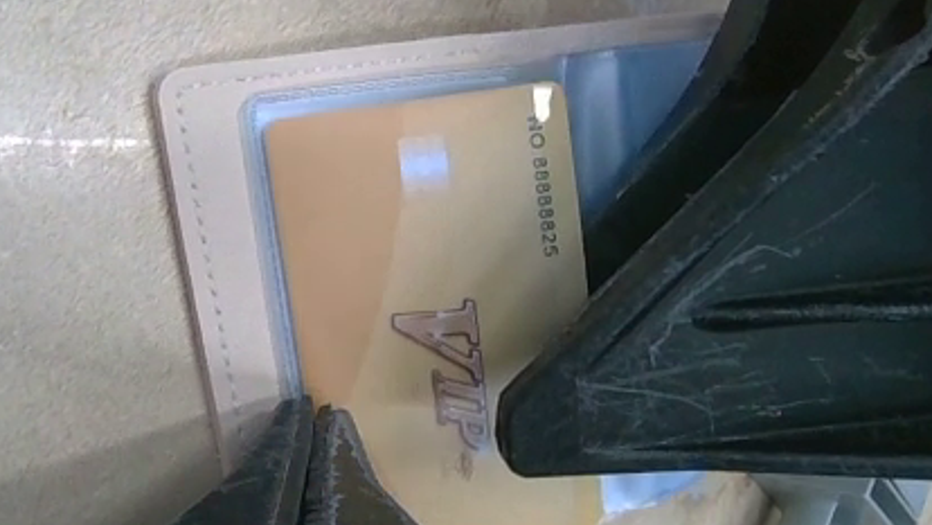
**Could you estimate how far the gold card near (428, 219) is from the fingertips of the gripper?
(1) 0.040 m
(2) 0.023 m
(3) 0.070 m**
1

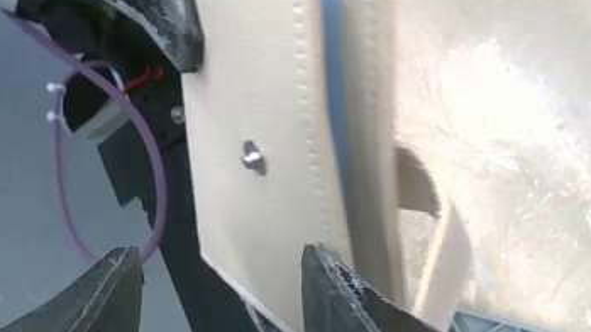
**Could you estimate how far the pale card holder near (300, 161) is from the fingertips of the gripper?
(1) 0.068 m
(2) 0.032 m
(3) 0.046 m**
2

